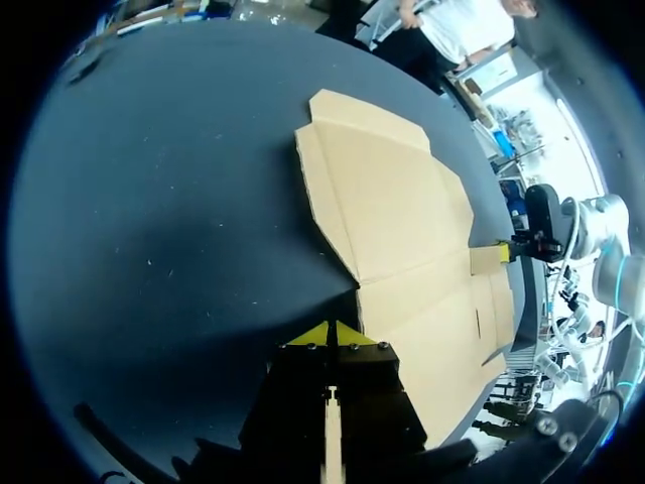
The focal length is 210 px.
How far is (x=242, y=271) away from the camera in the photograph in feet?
0.355

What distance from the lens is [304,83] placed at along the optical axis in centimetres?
17.1

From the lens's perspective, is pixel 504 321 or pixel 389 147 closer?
pixel 389 147

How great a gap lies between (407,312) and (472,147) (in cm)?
53.4

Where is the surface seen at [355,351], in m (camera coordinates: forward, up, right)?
(0.080, -0.042, 0.010)

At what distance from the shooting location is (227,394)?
0.280 ft

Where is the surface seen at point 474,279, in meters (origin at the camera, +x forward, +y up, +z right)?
(0.240, -0.041, 0.193)

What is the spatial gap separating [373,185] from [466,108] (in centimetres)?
129.6

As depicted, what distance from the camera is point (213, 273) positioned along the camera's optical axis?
0.327 ft

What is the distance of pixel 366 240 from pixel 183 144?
0.147 metres

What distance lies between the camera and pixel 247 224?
115 mm

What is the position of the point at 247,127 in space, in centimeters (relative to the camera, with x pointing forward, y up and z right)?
(12.8, 8.9, -6.2)

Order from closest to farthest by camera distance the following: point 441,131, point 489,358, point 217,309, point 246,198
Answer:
point 217,309, point 246,198, point 489,358, point 441,131

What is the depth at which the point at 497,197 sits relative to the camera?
45.1cm

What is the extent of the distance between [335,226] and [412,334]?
109 mm

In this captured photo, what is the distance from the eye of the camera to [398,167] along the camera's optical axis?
20.1 centimetres

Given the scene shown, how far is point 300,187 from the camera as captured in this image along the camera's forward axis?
0.139 meters

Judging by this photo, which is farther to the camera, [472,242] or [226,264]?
[472,242]

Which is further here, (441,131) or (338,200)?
(441,131)

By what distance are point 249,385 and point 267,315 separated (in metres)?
0.044

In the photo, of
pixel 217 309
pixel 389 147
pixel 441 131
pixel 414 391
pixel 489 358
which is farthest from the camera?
pixel 441 131

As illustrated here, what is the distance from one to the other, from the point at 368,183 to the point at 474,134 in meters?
0.680

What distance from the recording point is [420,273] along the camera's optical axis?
178 millimetres
